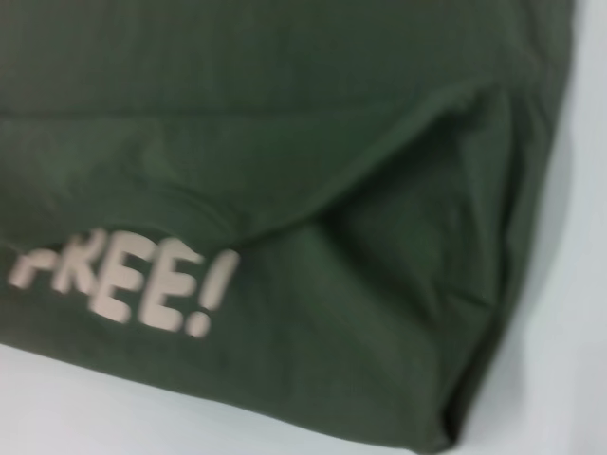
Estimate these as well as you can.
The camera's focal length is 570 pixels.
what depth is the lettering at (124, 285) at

358 mm

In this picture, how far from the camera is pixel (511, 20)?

298 mm

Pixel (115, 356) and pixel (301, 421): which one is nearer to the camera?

Pixel (301, 421)

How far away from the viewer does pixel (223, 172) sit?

350 mm

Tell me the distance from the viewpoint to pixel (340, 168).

313 mm

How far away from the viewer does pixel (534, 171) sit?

274 mm

